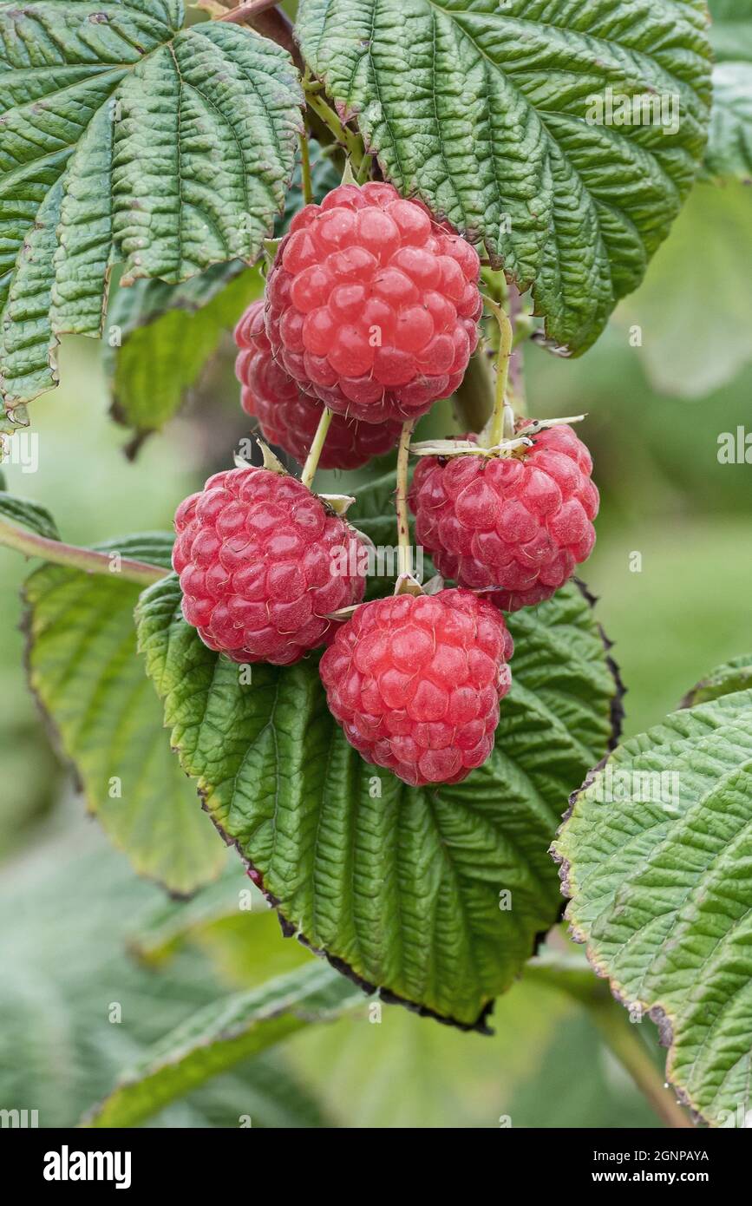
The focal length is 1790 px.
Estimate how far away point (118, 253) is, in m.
0.184
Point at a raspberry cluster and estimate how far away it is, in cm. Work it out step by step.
Pixel: (471, 512)
Edges: (346, 188), (408, 782)
Apparent size = sqrt((408 - 346)^2 + (782 - 188)^2) = 597 px
Real size ≈ 6.3 cm
Depth = focal length * real size / apparent size = 1790 * 6.3 / 597 = 18.9 cm
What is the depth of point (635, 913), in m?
0.186
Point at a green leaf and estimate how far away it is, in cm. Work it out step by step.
Pixel: (380, 826)
Edges: (166, 721), (550, 866)
Apparent size = sqrt((550 - 166)^2 + (866 - 721)^2) = 410 px
Real size ≈ 4.8 cm
Depth = focal length * real size / apparent size = 1790 * 4.8 / 410 = 21.0 cm
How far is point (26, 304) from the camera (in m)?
0.183
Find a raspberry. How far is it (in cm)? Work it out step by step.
Pixel: (374, 304)
Edges: (343, 186), (402, 420)
Apparent size = sqrt((402 - 343)^2 + (420 - 186)^2) = 241 px
Real size ≈ 2.4 cm
Depth = focal length * real size / apparent size = 1790 * 2.4 / 241 = 17.8 cm
